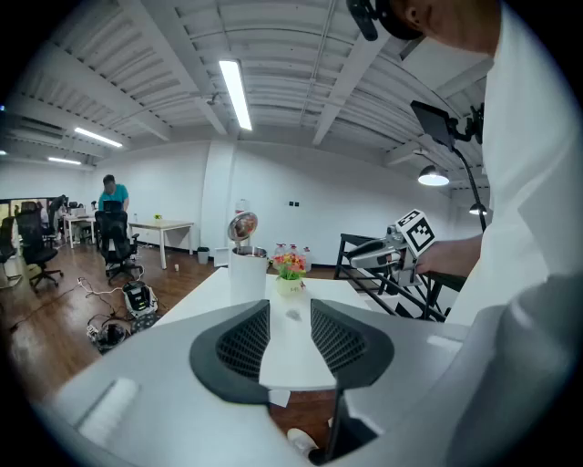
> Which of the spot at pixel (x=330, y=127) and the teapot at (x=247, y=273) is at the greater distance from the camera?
the spot at pixel (x=330, y=127)
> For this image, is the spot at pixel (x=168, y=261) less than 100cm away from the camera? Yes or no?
no
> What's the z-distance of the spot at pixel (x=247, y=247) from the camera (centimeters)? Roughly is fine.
53cm
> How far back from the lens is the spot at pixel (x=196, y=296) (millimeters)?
484mm
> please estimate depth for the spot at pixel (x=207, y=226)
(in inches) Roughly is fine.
102in
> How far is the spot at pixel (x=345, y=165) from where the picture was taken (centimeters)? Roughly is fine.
276cm
